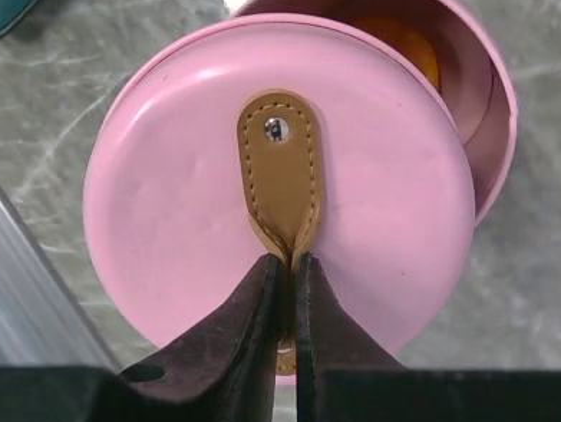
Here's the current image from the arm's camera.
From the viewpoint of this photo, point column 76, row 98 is 0.389 metres away.
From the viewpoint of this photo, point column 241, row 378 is 0.076 metres away.
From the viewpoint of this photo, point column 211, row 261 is 0.152 metres away.
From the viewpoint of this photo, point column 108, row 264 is 0.154 metres away.
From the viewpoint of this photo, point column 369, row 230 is 0.145 metres away.
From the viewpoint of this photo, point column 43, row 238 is 0.437 metres away.
